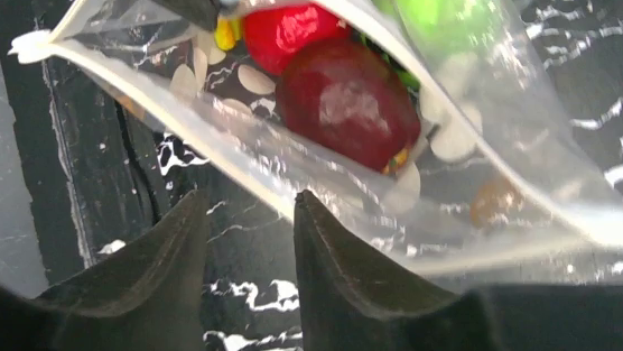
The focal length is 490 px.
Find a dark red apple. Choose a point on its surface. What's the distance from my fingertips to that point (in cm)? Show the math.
Where the fingertips would meet: at (249, 198), depth: about 14.9 cm
Dark red apple: at (344, 103), depth: about 25.9 cm
Forward = object depth - fingertip depth = 25.9 - 14.9 = 11.0 cm
Right of the fingertips: about 4.9 cm
Down from the fingertips: about -3.6 cm
Distance = sqrt(forward^2 + right^2 + down^2) = sqrt(11.0^2 + 4.9^2 + (-3.6)^2) = 12.6 cm
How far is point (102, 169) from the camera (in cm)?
43.7
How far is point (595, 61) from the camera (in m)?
0.299
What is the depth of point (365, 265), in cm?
8.8
